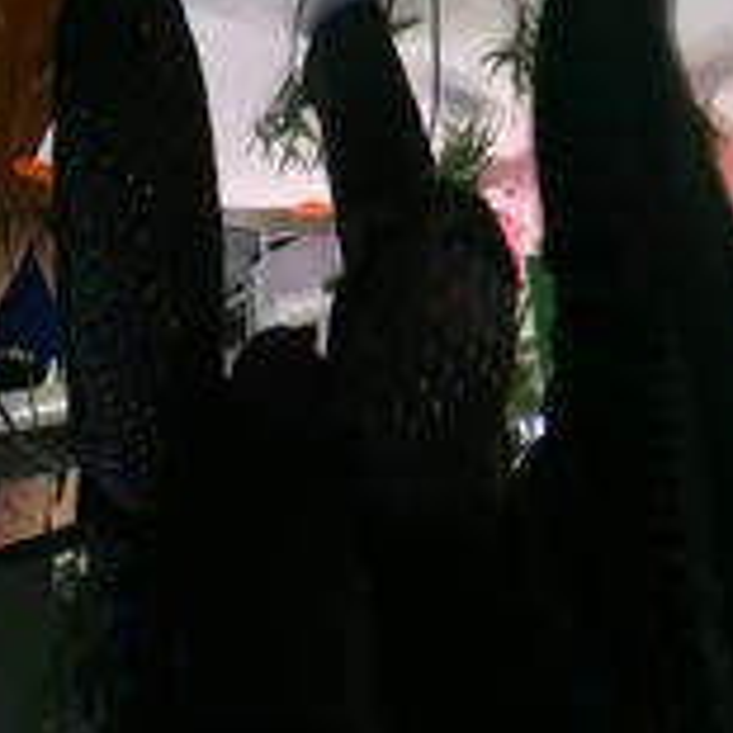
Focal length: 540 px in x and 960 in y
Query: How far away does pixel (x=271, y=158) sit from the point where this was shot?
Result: 7.4 inches
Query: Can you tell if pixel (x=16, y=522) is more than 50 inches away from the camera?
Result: No
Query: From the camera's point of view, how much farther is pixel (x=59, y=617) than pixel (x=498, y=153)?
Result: 18.4 inches
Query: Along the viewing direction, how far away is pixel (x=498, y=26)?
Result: 5.8 inches
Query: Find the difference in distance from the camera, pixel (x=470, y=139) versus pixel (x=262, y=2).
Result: 3.4 inches
